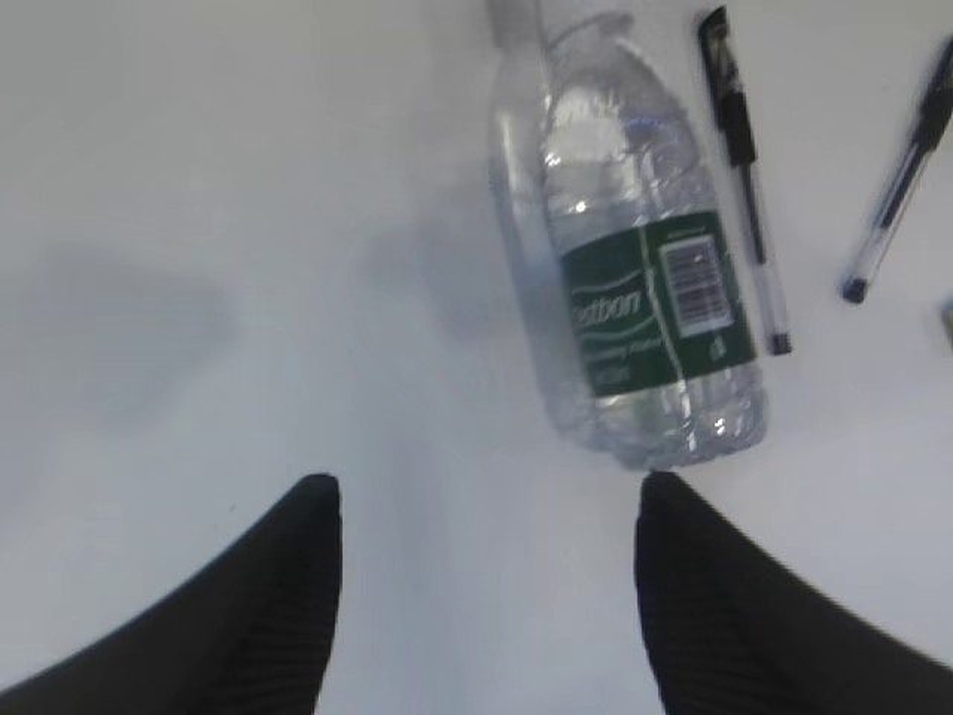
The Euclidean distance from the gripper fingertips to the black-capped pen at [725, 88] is 26.1 cm.
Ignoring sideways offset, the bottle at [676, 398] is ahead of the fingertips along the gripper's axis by 12.1 cm.
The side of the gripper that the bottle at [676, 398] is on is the right.
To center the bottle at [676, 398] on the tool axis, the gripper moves 6.4 cm to the right and 3.5 cm down.
